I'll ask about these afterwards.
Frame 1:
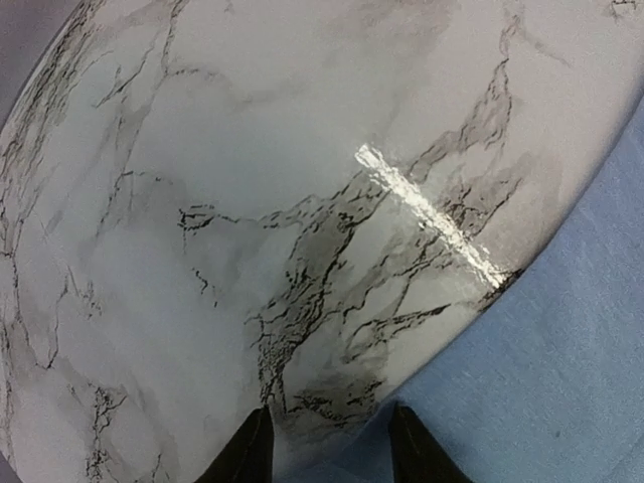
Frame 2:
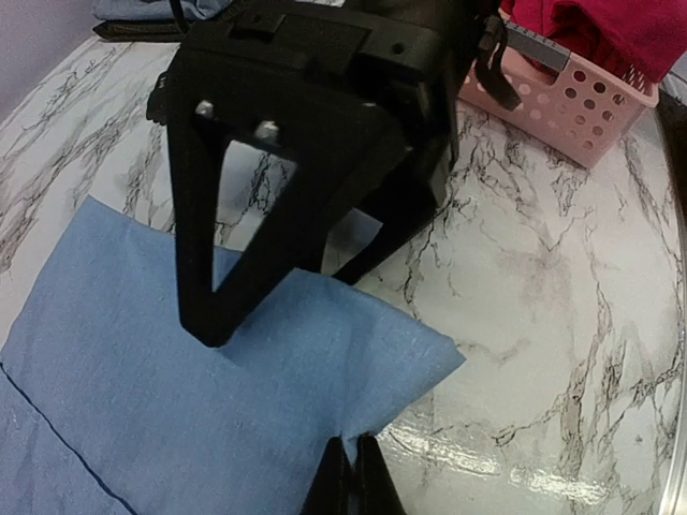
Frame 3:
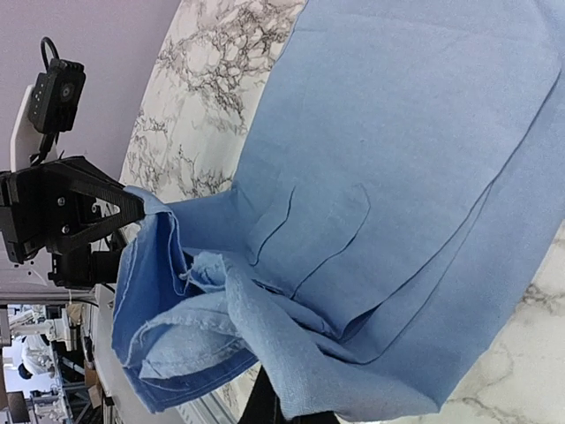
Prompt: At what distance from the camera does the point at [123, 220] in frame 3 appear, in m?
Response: 0.191 m.

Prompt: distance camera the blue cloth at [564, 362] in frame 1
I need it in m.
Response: 0.086 m.

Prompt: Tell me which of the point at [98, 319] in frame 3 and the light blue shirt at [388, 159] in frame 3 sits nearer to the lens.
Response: The light blue shirt at [388, 159] in frame 3.

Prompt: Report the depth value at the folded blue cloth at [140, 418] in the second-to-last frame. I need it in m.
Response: 0.150 m.

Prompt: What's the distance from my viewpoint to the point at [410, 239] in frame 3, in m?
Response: 0.181 m.

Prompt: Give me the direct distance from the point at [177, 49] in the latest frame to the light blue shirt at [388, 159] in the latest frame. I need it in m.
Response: 0.443 m.

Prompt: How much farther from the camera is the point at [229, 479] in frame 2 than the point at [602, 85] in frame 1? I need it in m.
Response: 0.054 m.

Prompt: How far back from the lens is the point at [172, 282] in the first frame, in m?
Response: 0.106 m.

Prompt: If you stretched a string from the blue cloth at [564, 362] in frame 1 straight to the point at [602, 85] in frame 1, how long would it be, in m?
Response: 0.096 m.

